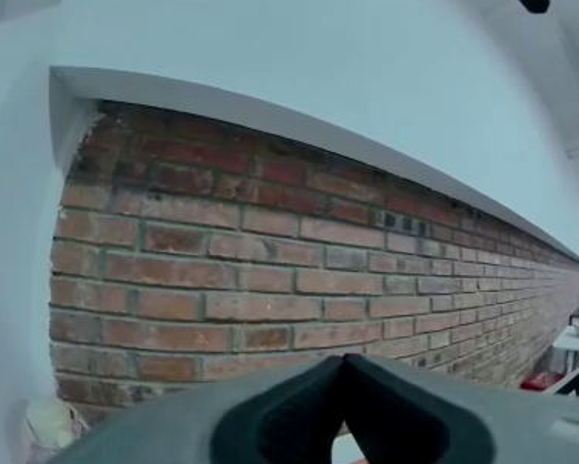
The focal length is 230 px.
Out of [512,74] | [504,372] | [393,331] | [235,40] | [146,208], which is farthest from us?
[512,74]

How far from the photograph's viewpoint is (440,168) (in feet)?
1.557

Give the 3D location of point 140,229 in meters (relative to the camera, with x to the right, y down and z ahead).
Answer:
(-0.273, -0.006, 0.410)

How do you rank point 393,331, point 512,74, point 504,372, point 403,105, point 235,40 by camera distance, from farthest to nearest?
point 512,74
point 504,372
point 393,331
point 403,105
point 235,40

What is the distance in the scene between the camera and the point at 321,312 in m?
0.488

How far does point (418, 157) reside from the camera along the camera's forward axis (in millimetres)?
452

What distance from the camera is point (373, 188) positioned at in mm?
582

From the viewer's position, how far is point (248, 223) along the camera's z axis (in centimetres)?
47.1

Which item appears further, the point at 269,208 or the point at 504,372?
the point at 504,372

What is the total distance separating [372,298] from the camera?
0.532 meters

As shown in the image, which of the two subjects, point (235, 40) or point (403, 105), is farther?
point (403, 105)

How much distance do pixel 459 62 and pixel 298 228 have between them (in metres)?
0.918

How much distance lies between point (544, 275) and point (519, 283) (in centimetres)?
60.3

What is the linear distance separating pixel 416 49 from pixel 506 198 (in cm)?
60.0

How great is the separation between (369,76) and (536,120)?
1.830 metres

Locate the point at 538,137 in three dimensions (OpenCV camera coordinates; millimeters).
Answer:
(1657, -708, 968)

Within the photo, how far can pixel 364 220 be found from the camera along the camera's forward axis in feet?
1.829

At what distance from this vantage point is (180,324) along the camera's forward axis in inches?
15.89

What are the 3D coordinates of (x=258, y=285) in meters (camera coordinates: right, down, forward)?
(-0.062, 0.104, 0.459)

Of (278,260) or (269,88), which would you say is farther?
(278,260)

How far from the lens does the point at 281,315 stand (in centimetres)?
46.1

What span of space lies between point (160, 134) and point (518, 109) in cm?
169.3

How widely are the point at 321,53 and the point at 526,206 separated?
1025mm
